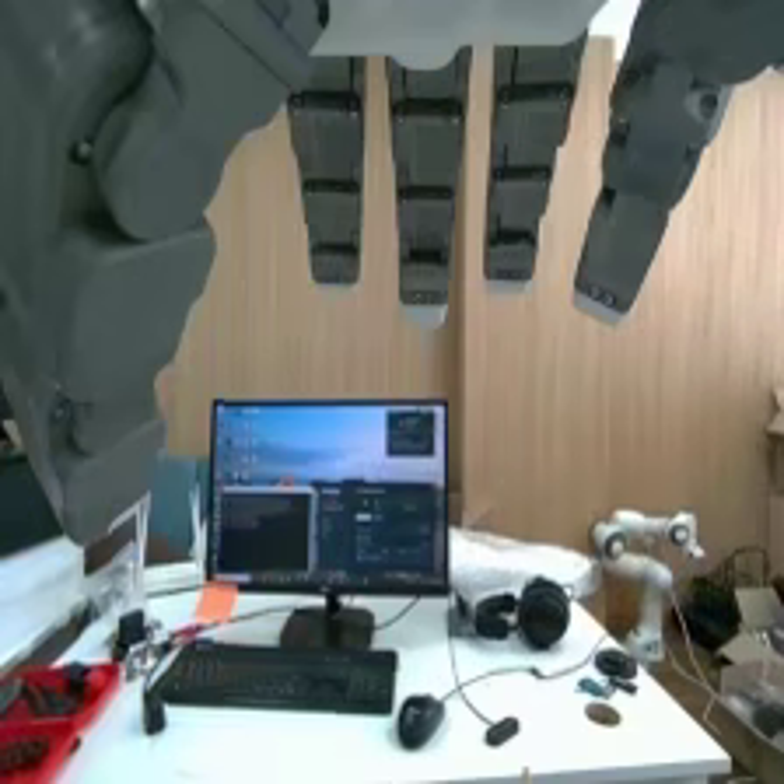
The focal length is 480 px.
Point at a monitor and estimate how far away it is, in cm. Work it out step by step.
Pixel: (334, 498)
Opposite edges: (211, 509), (446, 509)
Size in the image = 446 - 211 = 235 px
True size ~ 52.7 cm
Distance = focal length * true size / size in the image = 480 * 52.7 / 235 = 107.6 cm
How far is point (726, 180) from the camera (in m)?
2.90
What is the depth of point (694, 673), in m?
2.55
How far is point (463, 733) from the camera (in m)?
0.79
